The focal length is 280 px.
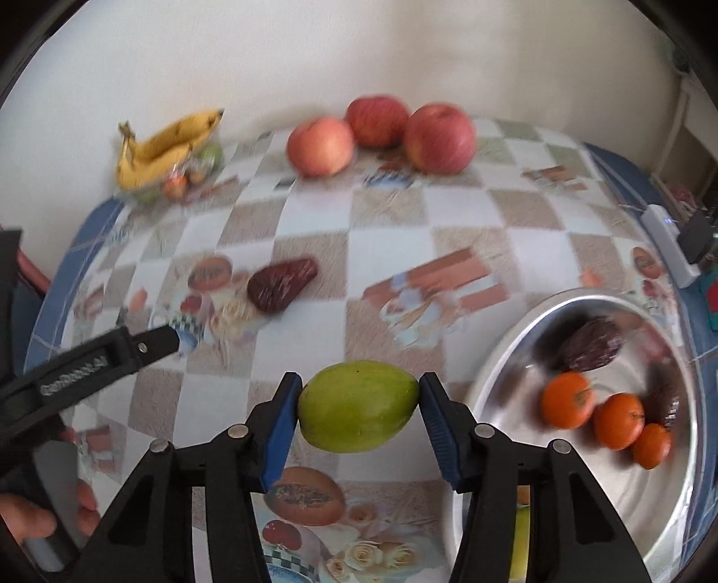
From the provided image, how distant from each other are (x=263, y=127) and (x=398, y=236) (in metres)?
0.333

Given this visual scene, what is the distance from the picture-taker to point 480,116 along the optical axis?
0.312m

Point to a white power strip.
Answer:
(669, 242)

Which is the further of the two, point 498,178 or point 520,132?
point 520,132

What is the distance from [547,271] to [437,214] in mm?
106

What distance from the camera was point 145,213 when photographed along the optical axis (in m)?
0.331

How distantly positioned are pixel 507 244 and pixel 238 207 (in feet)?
0.887

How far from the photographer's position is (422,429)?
6.01 inches

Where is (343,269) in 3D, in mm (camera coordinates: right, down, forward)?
(-11, -30, 209)

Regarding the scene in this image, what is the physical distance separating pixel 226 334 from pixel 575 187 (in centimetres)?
41.3

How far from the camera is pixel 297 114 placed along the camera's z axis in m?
0.343

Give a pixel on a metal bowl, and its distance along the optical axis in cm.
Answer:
(503, 359), 13.5 cm

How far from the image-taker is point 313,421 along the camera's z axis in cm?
10.0

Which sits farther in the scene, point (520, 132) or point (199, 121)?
point (520, 132)

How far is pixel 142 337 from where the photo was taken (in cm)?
11.7

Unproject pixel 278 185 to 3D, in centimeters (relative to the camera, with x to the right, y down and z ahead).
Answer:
(-8.9, -13.8, 28.0)

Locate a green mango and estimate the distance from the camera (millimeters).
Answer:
[358,406], 99 millimeters

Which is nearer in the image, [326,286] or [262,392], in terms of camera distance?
[262,392]

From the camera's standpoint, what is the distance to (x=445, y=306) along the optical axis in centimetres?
18.6

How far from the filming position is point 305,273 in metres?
0.194
